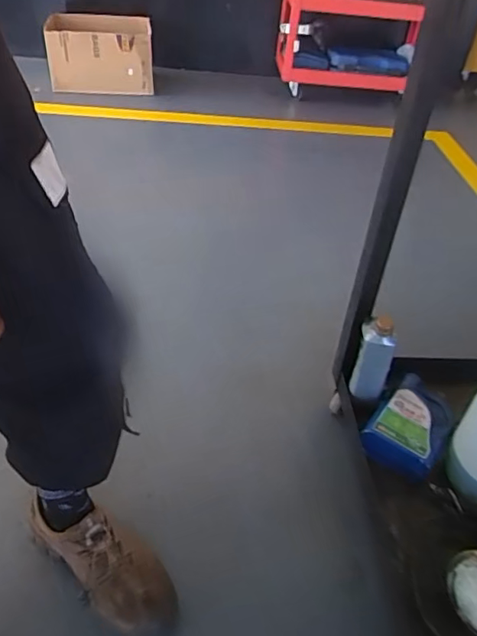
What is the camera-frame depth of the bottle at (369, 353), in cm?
98.0
